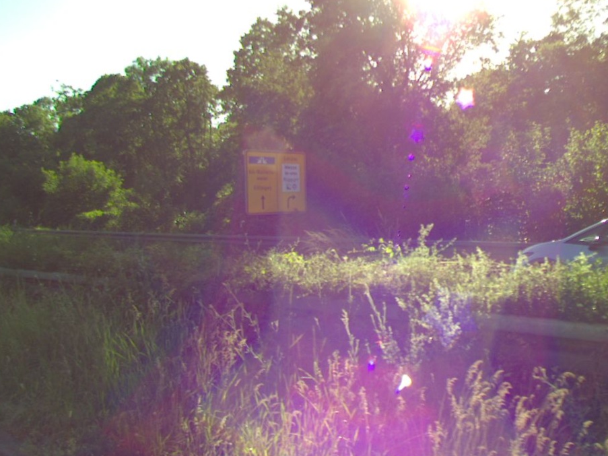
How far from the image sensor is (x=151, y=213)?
44.0 metres

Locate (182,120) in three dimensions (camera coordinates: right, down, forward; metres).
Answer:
(-13.77, -12.07, 79.57)

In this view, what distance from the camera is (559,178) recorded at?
22883mm

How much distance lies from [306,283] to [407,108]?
94.3ft

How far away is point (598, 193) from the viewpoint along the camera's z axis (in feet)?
58.6

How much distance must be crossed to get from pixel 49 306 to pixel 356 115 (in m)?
26.6

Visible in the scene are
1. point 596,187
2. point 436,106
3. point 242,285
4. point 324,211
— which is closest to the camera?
point 242,285

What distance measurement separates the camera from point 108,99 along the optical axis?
79.2m

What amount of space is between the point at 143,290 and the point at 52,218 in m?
44.8

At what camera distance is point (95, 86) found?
3145 inches

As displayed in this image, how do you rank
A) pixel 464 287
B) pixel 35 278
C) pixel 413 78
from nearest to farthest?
pixel 464 287 < pixel 35 278 < pixel 413 78

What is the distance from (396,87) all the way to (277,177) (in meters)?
16.2

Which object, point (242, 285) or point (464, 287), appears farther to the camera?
point (242, 285)

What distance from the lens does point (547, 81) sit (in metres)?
39.1

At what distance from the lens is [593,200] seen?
18800mm

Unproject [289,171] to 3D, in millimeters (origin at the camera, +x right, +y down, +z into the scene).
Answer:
(-459, -2061, 25410)

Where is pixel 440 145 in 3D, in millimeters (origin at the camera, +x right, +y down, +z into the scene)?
(7745, -4530, 37252)

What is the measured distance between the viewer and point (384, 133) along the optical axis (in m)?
34.3

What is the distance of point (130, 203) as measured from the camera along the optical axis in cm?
5038

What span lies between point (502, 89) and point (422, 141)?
1826 centimetres

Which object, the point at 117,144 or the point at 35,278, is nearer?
the point at 35,278

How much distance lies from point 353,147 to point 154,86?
48.6m

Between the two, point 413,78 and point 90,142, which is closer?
point 413,78
